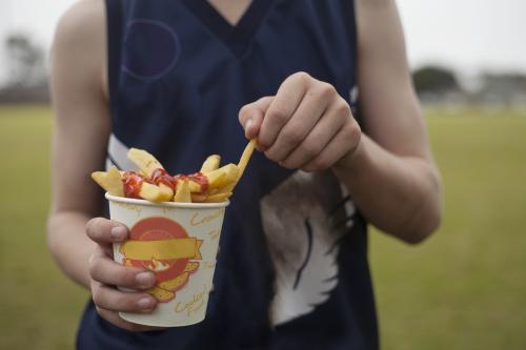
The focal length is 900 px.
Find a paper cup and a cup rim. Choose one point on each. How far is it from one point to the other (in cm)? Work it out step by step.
Paper cup: at (170, 254), depth ~ 65.1 cm
Cup rim: at (166, 203), depth ~ 63.5 cm
Difference in the image plane ~ 3.8 cm
Depth difference = 65.1 - 63.5 = 1.6 cm
Total distance = sqrt(difference in the image plane**2 + depth difference**2) = sqrt(3.8**2 + 1.6**2) = 4.1 cm
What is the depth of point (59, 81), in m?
0.817
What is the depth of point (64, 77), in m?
0.812
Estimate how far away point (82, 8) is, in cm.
80.4
